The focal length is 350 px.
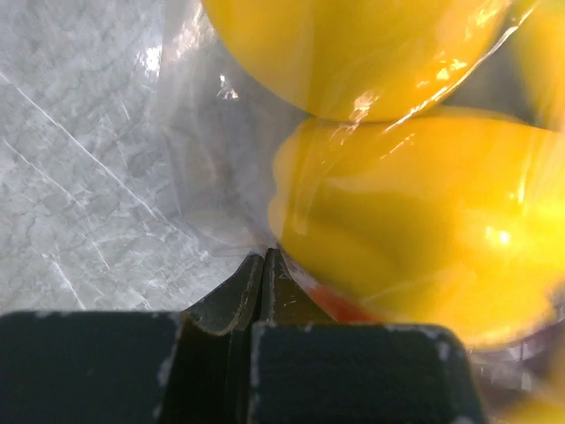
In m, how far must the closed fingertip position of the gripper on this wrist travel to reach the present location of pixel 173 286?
0.06

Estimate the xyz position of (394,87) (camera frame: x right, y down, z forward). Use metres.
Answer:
(0.034, -0.038, 0.103)

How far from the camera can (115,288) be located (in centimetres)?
17.9

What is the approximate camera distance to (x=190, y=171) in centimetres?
14.9

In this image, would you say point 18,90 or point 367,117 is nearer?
point 367,117

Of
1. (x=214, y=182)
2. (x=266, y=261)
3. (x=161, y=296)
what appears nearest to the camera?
(x=266, y=261)

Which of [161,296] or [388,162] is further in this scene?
[161,296]

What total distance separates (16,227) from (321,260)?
143mm

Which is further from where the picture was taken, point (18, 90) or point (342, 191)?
point (18, 90)

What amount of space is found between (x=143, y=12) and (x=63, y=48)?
0.107 ft

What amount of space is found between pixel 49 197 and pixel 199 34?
98mm

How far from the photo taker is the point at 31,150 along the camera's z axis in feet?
0.46

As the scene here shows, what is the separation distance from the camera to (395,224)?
0.10m

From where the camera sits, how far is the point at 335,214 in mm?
112

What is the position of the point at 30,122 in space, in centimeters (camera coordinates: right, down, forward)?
(-9.9, -3.6, 13.5)

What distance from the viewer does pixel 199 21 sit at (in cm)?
12.0

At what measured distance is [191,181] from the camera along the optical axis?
0.496ft

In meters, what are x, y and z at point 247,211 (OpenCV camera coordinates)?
(-0.015, -0.001, 0.158)

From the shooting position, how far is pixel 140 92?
13.2 centimetres

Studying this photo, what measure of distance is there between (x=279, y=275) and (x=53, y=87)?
111 millimetres

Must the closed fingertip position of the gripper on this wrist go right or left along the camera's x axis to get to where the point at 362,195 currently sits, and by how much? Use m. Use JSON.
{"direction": "right", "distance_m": 0.031}

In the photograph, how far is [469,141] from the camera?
100mm

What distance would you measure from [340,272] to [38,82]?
132mm

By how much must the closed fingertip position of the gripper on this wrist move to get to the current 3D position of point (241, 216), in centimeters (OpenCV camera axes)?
(-1.3, -1.6, 1.1)

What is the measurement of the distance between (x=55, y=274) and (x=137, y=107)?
101mm

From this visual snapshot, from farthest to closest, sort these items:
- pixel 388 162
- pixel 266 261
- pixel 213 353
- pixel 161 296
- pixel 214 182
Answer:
1. pixel 161 296
2. pixel 214 182
3. pixel 266 261
4. pixel 388 162
5. pixel 213 353

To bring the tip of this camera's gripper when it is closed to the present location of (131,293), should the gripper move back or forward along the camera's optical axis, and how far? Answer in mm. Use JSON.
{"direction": "forward", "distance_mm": 32}
